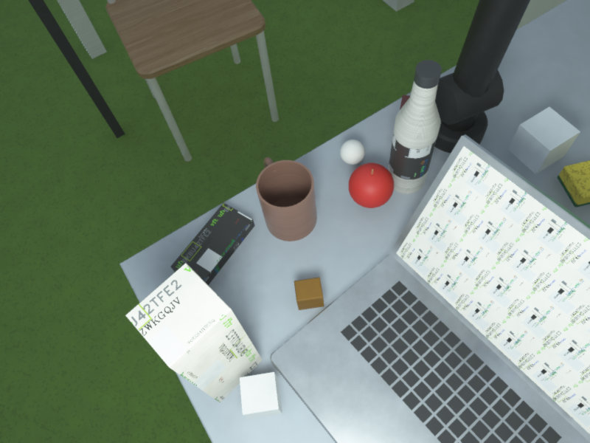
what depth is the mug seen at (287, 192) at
0.759 m.
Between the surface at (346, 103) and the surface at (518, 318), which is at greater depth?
The surface at (346, 103).
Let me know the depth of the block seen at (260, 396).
0.590 m.
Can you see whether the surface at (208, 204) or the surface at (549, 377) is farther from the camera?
The surface at (208, 204).
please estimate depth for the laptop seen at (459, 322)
0.644 m.
